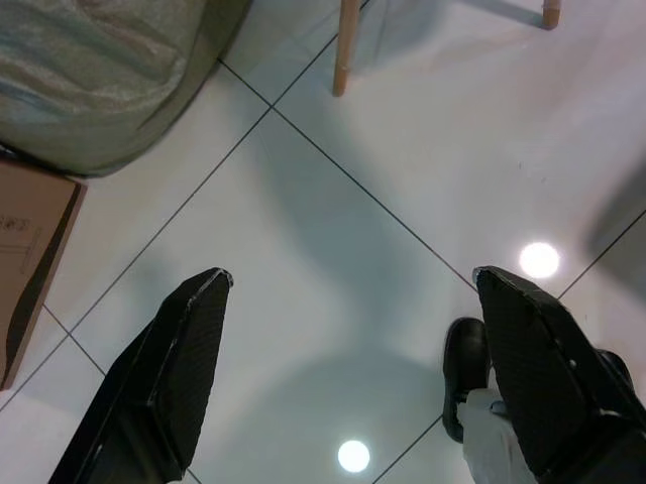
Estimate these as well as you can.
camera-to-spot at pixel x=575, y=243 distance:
26 inches.
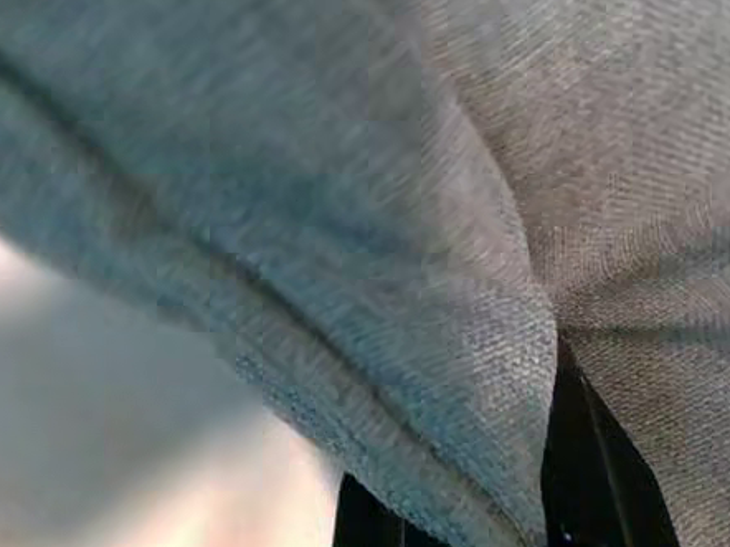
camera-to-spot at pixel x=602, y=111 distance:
3 inches.
